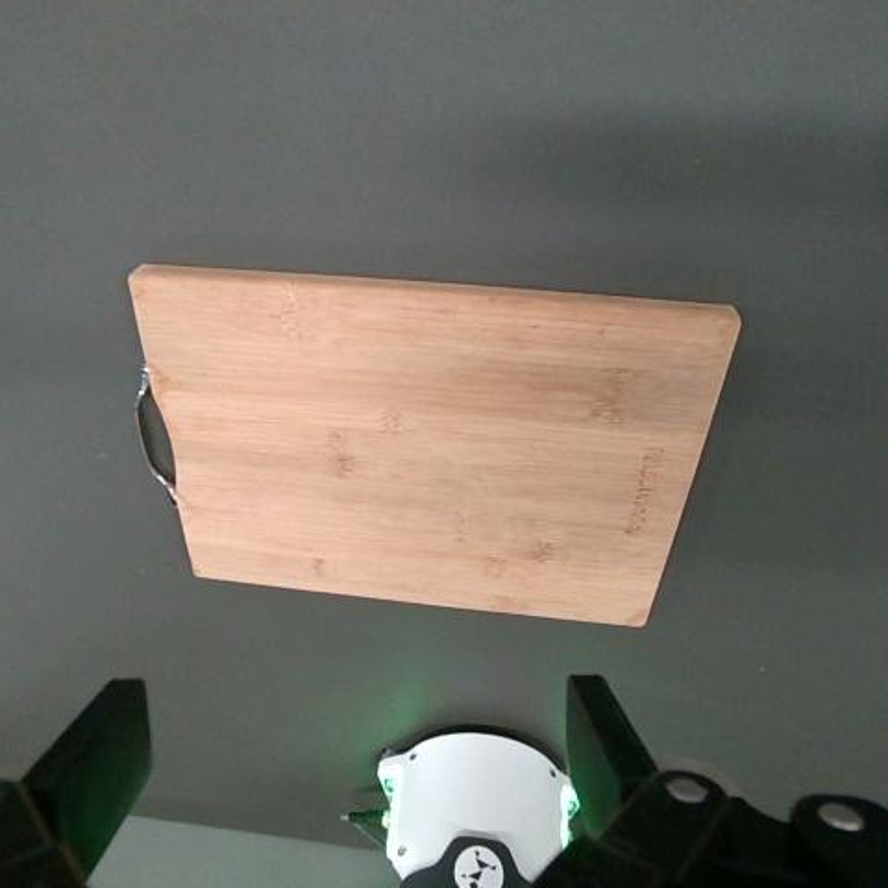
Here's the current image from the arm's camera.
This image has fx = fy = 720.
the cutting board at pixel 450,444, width 12.7 in
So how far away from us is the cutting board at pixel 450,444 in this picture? 17.0 in
